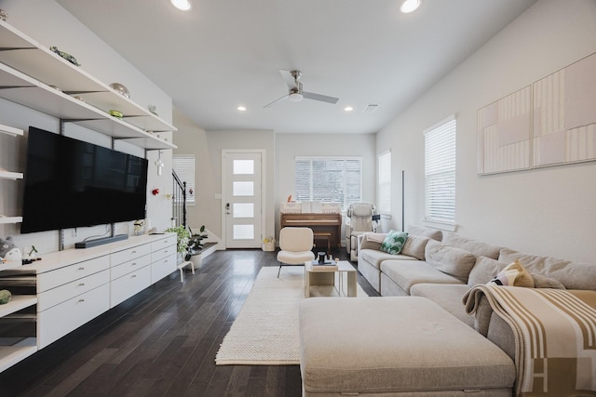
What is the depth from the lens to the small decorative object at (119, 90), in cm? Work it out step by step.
Edge pixels: (110, 83), (130, 97)
True span across the line of sight ≈ 24.8 cm
Span in the image = sqrt((130 - 110)^2 + (97 - 83)^2) = 24 px
Focal length ≈ 240 px
Distance from the camera = focal length * true span / span in the image = 240 * 24.8 / 24 = 248.0 cm
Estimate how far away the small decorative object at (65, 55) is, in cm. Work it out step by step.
Edge pixels: (49, 47), (80, 65)
True span across the line of sight ≈ 27.3 cm
Span in the image = sqrt((80 - 49)^2 + (65 - 47)^2) = 36 px
Distance from the camera = focal length * true span / span in the image = 240 * 27.3 / 36 = 182.0 cm
